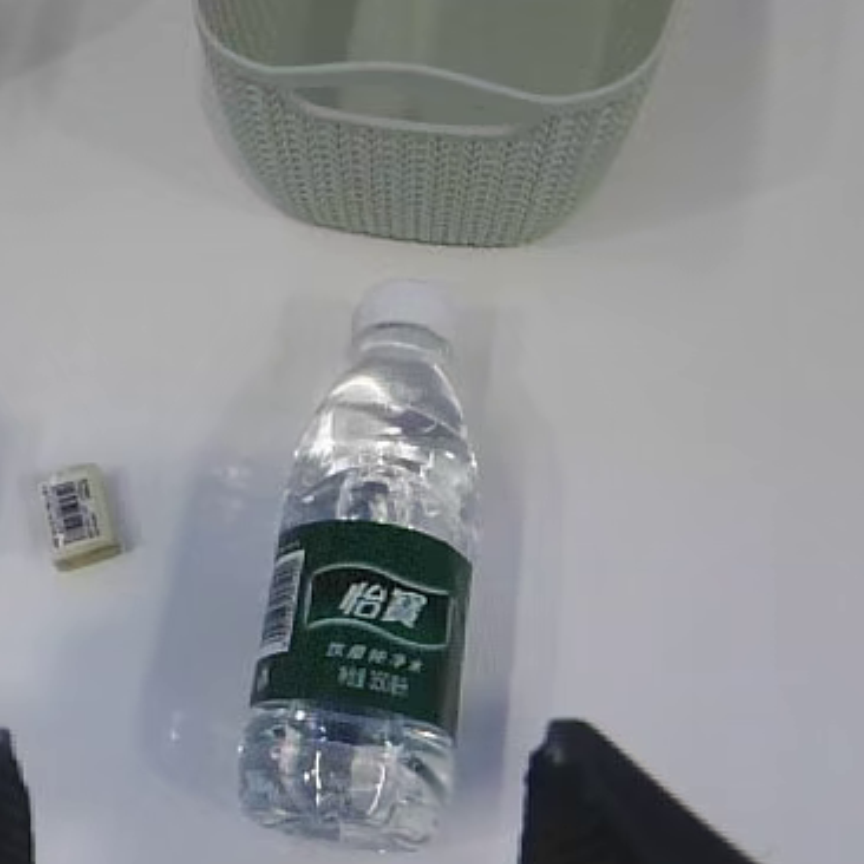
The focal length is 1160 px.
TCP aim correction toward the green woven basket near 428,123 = right 5.5 cm, up 3.5 cm
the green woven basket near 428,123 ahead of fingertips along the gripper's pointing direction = 27.3 cm
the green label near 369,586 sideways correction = right 3.1 cm
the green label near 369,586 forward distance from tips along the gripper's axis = 18.3 cm
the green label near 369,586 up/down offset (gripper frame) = down 7.7 cm
